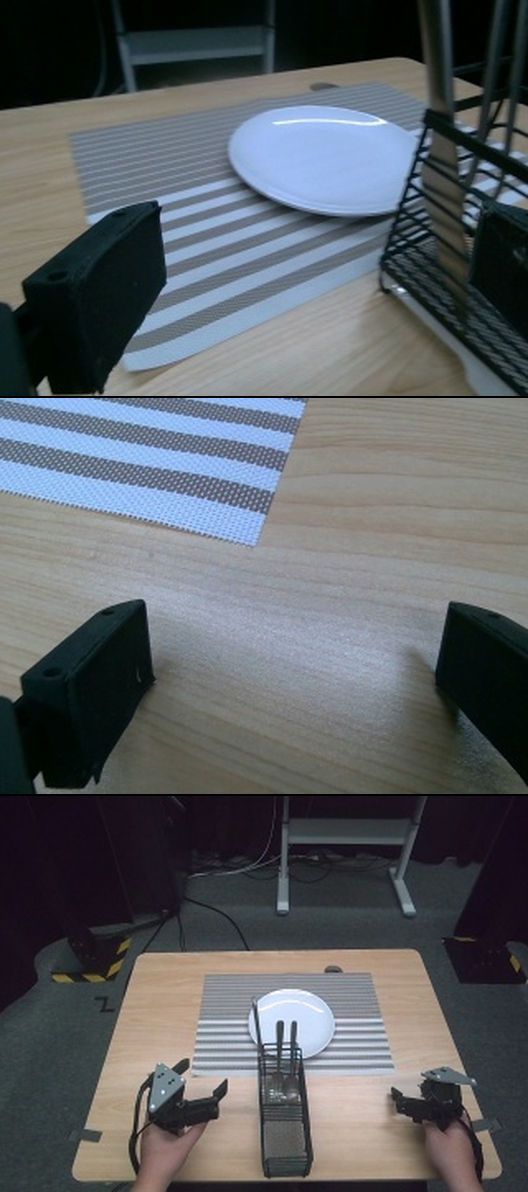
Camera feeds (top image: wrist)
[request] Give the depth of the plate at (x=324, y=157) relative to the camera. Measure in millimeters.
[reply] 367 millimeters from the camera.
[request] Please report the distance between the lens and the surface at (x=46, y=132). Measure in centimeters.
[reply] 39.4 centimeters or so.
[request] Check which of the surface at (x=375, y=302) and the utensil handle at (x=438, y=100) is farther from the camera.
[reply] The surface at (x=375, y=302), I'd say.
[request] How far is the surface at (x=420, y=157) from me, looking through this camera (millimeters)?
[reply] 184 millimeters, roughly.
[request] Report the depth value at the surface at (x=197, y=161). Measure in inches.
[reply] I'd estimate 14.3 inches.
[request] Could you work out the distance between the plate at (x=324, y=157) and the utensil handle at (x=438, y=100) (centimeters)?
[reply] Approximately 21.1 centimeters.
